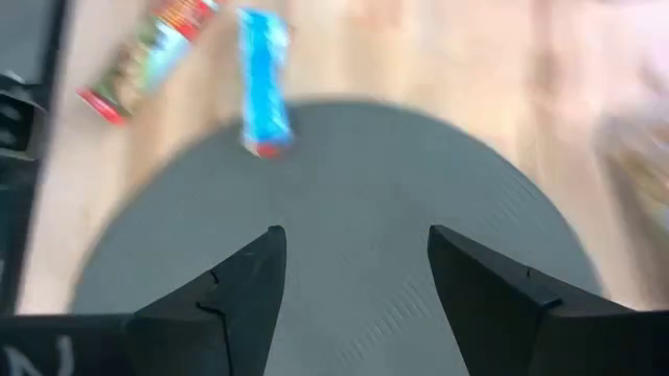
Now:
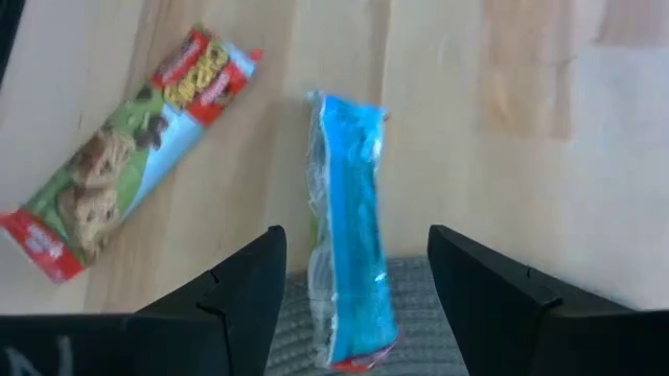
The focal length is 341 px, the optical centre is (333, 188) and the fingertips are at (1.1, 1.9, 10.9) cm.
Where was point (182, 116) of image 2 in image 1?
[175, 32]
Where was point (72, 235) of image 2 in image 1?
[117, 100]
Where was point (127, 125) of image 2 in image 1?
[142, 38]
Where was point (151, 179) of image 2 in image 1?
[162, 71]
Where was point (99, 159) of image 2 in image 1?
[130, 58]
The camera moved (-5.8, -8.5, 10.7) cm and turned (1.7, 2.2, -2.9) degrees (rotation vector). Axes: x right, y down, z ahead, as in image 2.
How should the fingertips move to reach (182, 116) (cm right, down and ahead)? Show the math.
Same point in image 1: (175, 32)
Lens distortion: small
With the camera's turn undone = (175, 32) rotated by (-1.7, -2.2, 2.9) degrees = (169, 33)
Shift in y = 33 − 116 = -83 px
Pixels from centre = 33 − 188 = -155 px
Depth = (focal length × move down − pixels from centre × move ahead) / shift = (341 × (-8.5) − (-155) × 10.7) / (-83) = (-2898.5 − (-1658.5)) / (-83) = -1240 / (-83) = 14.9 cm
Right of the camera = (x − centre x) × depth / focal length = (182 − 333) × 14.9 / 341 = -6.6 cm
Down from the camera = (y − centre y) × depth / focal length = (116 − 188) × 14.9 / 341 = -3.1 cm
Offset = (right, down, depth) − fingertips = (-6.6, -3.1, 14.9) − (1.1, 1.9, 10.9) = (-7.7, -5.0, 4.0) cm
If I closed now, would that point be between the fingertips? no
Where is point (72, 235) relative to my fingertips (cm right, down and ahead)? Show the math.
Same point in image 1: (117, 100)
Lens distortion: small
With the camera's turn undone = (117, 100) rotated by (-1.7, -2.2, 2.9) degrees = (105, 97)
Shift in y = 97 − 235 = -138 px
Pixels from centre = 97 − 188 = -91 px
Depth = (focal length × move down − pixels from centre × move ahead) / shift = (341 × (-8.5) − (-91) × 10.7) / (-138) = (-2898.5 − (-973.7)) / (-138) = -1924.8 / (-138) = 13.9 cm
Right of the camera ≈ -10.8 cm
Down from the camera ≈ 2.0 cm
Offset = (right, down, depth) − fingertips = (-10.8, 2.0, 13.9) − (1.1, 1.9, 10.9) = (-11.9, 0.1, 3.0) cm
If I closed now, would that point be between the fingertips? no
